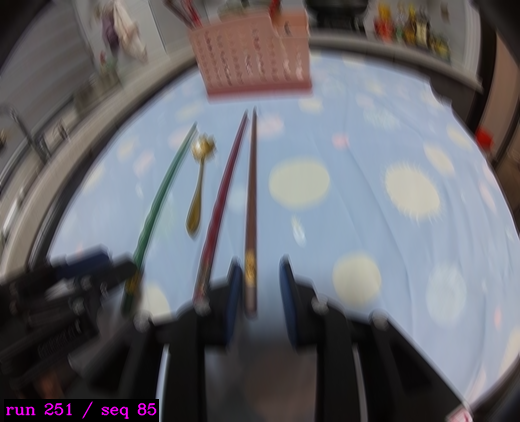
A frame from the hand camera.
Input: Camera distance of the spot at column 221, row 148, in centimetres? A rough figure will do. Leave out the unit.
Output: 21
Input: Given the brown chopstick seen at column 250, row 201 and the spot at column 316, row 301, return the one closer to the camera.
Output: spot at column 316, row 301
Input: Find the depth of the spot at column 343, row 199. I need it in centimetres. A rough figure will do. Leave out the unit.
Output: 15
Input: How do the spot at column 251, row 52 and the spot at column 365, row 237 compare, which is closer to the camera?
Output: spot at column 365, row 237
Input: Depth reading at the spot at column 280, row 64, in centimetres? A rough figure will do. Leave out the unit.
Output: 24
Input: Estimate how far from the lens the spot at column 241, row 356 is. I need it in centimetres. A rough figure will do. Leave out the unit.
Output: 10
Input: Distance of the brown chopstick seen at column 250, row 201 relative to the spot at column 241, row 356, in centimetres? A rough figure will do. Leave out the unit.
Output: 11
